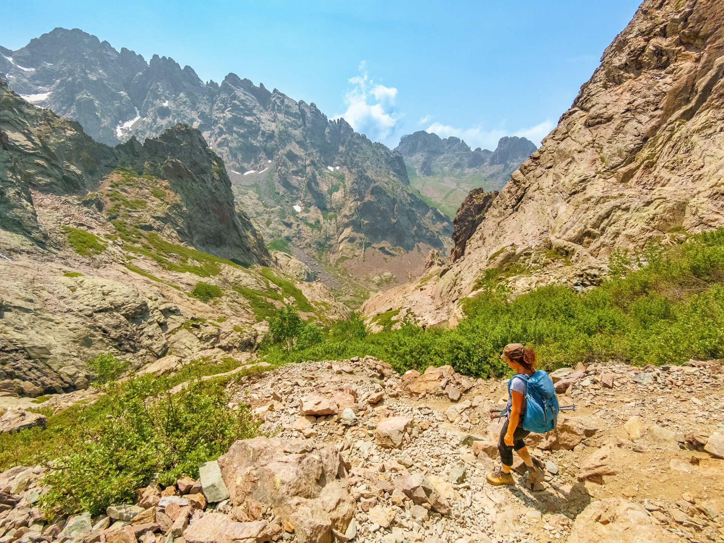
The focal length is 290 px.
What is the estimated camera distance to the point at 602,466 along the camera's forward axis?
607 centimetres

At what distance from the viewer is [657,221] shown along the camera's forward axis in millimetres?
27450

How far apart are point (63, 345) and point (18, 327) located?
4107mm

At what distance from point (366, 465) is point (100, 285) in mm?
51799

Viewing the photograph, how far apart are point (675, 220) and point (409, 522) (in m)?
36.3

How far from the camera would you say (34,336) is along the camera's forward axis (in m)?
29.7

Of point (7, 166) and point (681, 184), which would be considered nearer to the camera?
point (681, 184)

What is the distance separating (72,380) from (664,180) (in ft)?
214

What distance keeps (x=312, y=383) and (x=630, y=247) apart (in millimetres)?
32720

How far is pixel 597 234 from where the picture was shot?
32.0 metres

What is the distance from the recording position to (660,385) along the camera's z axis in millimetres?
8509

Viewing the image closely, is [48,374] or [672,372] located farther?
[48,374]

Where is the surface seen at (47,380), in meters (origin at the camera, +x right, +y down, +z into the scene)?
(-30.42, 10.57, 27.42)

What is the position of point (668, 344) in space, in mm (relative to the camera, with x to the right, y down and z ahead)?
(10656, 2564, 10219)

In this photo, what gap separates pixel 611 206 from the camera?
1271 inches

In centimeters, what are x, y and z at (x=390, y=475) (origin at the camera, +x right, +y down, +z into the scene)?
(64, 458, 649)

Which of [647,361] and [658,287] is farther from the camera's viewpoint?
[658,287]

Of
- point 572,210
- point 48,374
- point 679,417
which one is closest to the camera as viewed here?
point 679,417

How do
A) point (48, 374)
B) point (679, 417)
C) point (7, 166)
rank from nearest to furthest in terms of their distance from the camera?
1. point (679, 417)
2. point (48, 374)
3. point (7, 166)

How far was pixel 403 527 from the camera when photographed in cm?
517

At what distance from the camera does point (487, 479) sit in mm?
6530

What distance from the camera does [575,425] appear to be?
24.5 feet

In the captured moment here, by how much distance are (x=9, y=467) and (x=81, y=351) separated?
32329 mm
